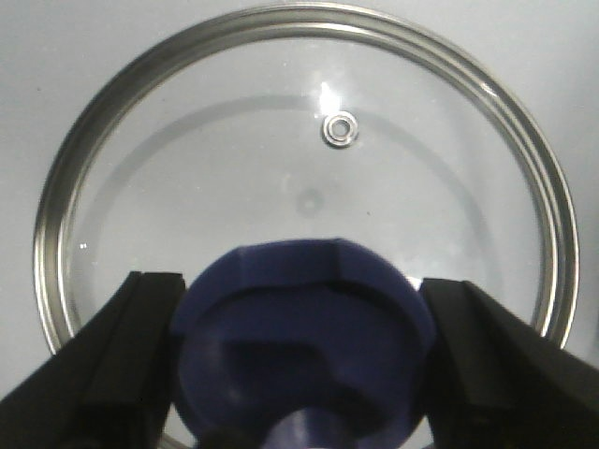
the spot at pixel (409, 93) observed depth (millimeters): 177
depth difference (the spot at pixel (585, 354) farther than the spot at pixel (79, 433)) (millimeters): 123
lens-to-spot at pixel (48, 251) distance (millimeters): 154
the spot at pixel (110, 359) depth estimate (millimeters): 79
the spot at pixel (492, 310) depth (from camera) (millimeters): 91
